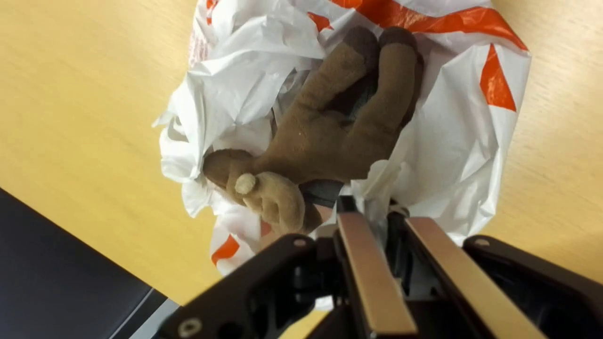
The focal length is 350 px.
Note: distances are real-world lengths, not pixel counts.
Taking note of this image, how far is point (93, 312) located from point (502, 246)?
850 millimetres

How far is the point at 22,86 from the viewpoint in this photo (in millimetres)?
541

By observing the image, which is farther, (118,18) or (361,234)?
(118,18)

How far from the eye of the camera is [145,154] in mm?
501

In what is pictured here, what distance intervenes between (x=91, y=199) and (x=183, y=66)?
0.340 meters

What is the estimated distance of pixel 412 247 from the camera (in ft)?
0.427

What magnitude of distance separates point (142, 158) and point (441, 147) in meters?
0.448

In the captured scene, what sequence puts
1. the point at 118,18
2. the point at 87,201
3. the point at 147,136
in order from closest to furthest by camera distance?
1. the point at 118,18
2. the point at 147,136
3. the point at 87,201

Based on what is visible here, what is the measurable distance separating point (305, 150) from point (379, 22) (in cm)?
12.9

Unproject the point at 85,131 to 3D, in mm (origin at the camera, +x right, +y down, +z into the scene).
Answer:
(-333, -61, 530)

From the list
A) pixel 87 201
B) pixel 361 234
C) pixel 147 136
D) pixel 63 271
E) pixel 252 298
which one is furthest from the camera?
pixel 63 271

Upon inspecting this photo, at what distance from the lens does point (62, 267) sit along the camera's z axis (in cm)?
71.3

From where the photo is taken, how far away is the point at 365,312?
7.8cm

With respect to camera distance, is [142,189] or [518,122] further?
[142,189]

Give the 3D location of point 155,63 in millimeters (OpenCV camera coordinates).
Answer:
(-181, -133, 425)

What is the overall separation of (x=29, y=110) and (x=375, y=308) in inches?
26.66

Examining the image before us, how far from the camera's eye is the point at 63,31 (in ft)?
1.508

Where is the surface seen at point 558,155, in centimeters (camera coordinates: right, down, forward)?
(22.2, -1.4, 30.0)

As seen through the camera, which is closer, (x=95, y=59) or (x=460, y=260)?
(x=460, y=260)

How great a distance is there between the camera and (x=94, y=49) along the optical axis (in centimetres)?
45.2

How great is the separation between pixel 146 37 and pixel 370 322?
0.439 meters

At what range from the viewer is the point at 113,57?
0.446 metres

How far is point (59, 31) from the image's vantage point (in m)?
0.462
